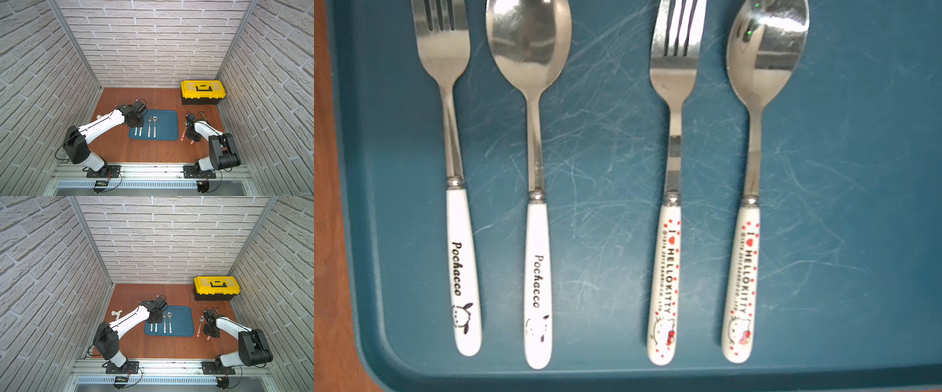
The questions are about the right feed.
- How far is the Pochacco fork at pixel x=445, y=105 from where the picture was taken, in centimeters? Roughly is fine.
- 17cm
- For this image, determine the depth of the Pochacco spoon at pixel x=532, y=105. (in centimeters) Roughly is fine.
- 18cm
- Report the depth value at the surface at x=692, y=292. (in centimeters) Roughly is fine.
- 22cm
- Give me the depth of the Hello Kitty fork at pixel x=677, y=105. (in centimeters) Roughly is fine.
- 20cm
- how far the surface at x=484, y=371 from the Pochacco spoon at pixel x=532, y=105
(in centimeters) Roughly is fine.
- 14cm
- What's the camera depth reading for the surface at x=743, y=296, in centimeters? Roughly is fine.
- 22cm
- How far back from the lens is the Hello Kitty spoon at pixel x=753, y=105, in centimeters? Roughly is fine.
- 20cm
